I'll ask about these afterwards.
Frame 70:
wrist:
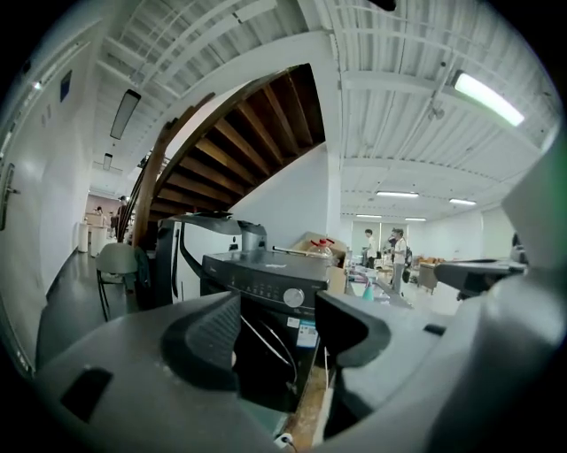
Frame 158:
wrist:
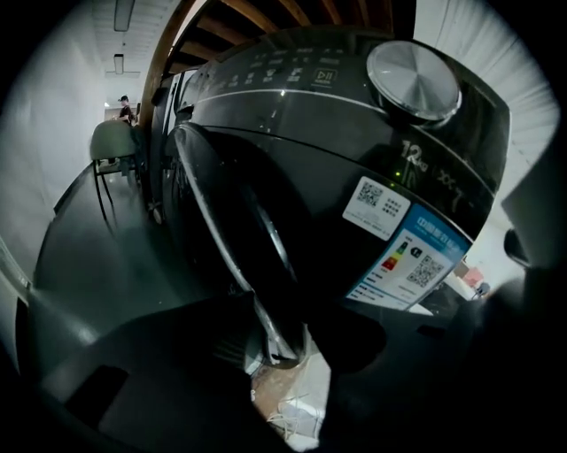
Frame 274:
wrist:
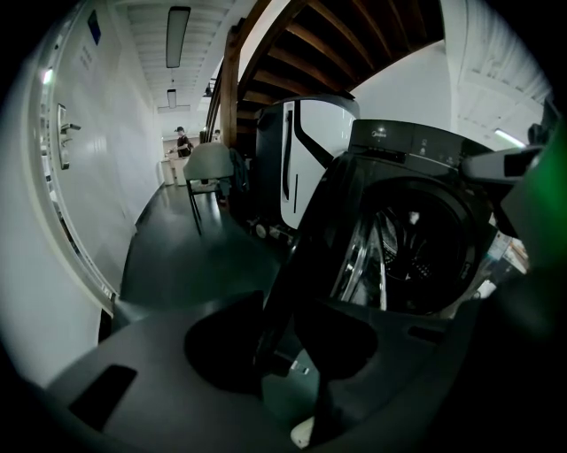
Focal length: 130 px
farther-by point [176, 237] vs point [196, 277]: 0.3 metres
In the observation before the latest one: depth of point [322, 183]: 0.1 metres
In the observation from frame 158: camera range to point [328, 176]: 0.1 metres
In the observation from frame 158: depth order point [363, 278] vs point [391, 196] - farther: Point [363, 278]
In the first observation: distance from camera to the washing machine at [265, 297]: 0.4 metres
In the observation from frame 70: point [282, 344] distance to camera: 0.4 metres
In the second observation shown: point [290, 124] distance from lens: 0.1 metres
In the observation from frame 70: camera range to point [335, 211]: 2.2 metres
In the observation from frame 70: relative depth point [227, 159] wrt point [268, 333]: 1.1 metres
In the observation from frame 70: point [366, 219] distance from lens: 5.3 metres
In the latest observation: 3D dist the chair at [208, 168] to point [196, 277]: 0.8 metres
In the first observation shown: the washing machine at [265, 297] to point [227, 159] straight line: 1.6 metres
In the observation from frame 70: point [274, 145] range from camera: 1.6 metres
